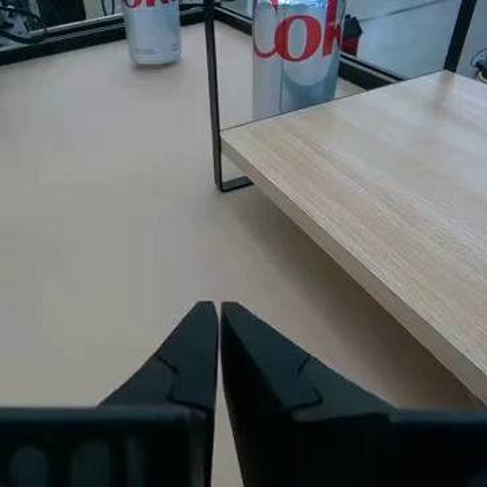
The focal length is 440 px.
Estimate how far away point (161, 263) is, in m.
0.276
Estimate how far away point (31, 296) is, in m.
0.262
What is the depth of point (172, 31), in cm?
52.4
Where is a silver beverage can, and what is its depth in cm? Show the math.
Pixel: (154, 41)
Endpoints: (126, 33), (180, 33)
Size in pixels = 180 - 126 = 54 px
Actual size ≈ 6.5 cm
Distance = focal length · actual size / size in pixels = 440 · 6.5 / 54 = 53.0 cm
